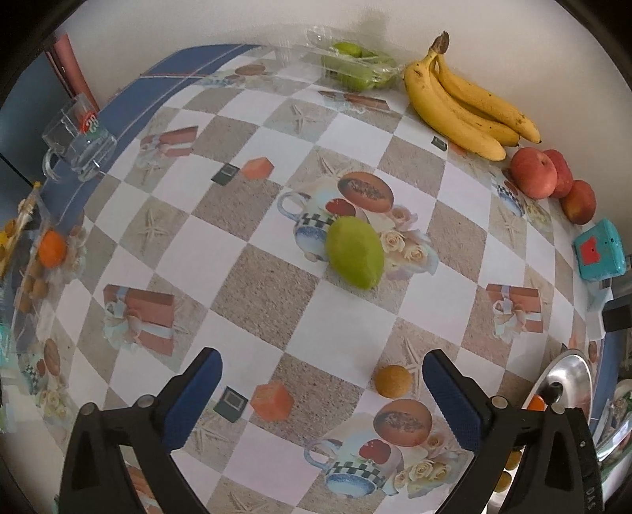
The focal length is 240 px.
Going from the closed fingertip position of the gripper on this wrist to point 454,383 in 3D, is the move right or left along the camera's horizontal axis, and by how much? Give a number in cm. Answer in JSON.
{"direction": "right", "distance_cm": 5.2}

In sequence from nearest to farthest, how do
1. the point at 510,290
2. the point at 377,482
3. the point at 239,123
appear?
1. the point at 377,482
2. the point at 510,290
3. the point at 239,123

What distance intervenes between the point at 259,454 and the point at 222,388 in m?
0.06

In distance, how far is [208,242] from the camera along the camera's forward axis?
18.7cm

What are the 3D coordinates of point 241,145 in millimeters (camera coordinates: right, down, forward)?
(-81, -137, 215)

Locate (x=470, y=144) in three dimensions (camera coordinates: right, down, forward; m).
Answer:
(0.183, -0.163, 0.220)

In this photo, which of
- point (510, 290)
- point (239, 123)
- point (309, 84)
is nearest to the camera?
point (510, 290)

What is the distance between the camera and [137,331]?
0.532ft

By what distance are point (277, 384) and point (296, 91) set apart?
32.4 cm

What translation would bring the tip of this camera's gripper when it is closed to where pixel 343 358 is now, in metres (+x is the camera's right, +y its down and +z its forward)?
(0.018, 0.023, 0.040)

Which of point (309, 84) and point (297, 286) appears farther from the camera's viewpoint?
point (309, 84)

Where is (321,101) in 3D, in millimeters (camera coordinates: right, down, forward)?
(2, -215, 238)

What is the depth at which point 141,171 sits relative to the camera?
0.20 m

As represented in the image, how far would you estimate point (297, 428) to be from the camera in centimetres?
15.3

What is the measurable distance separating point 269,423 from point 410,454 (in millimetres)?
117

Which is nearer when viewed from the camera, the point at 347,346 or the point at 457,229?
the point at 347,346

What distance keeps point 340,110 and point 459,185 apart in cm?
16.0

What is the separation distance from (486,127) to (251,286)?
13.51 inches

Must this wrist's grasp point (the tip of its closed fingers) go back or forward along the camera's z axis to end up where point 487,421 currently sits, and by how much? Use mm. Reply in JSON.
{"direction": "back", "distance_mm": 76}

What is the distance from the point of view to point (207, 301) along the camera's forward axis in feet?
0.57

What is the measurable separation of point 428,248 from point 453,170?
0.363 feet

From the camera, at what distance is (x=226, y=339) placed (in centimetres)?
16.8

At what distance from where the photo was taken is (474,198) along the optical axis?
214 millimetres

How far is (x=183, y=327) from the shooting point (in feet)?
0.55

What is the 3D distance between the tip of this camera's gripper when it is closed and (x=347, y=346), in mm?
49

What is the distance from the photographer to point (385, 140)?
0.739ft

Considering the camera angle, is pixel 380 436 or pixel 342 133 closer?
pixel 380 436
